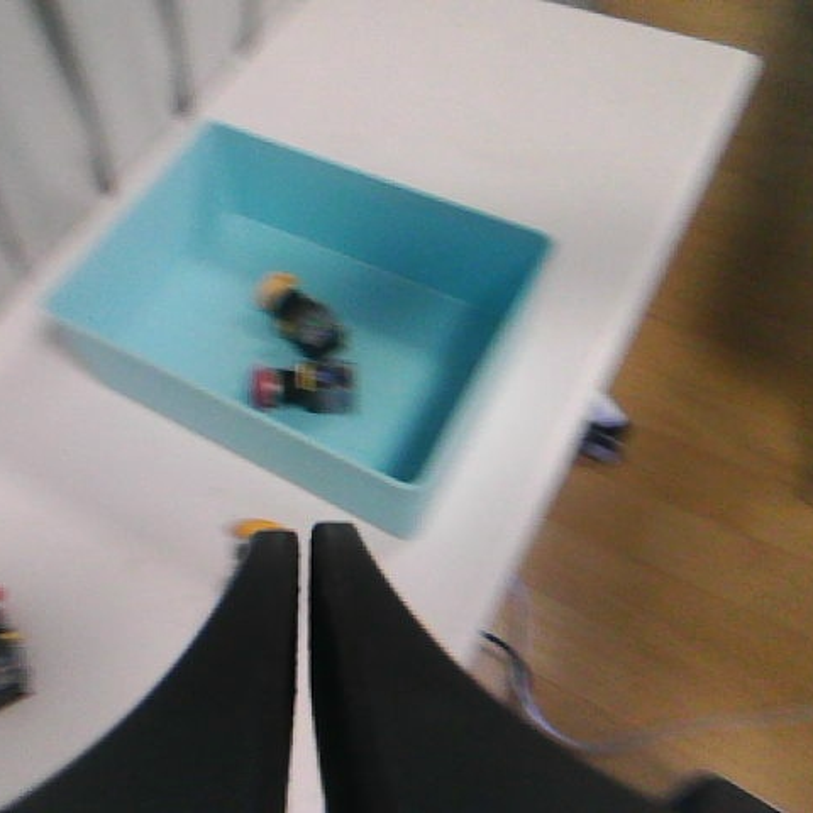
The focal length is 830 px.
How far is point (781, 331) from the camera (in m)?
1.567
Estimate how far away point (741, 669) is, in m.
1.253
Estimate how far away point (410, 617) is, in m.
0.088
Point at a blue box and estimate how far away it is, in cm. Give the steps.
Location: (424, 275)
Endpoints: (218, 441), (348, 168)
Span in pixels = √((348 − 218)² + (441 − 168)²) = 302 px
Physical span ≈ 24.3 cm
Distance = focal length × physical span / span in pixels = 830 × 24.3 / 302 = 66.8 cm
